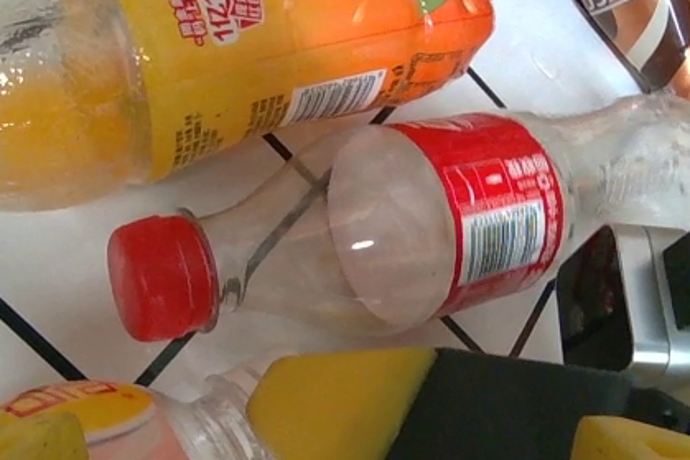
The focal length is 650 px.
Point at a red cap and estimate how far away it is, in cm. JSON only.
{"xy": [160, 259], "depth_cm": 15.2}
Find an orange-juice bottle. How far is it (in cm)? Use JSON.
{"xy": [32, 78], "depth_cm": 13.7}
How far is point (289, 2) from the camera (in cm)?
17.3
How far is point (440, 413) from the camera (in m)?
0.114
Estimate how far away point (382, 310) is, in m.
0.176
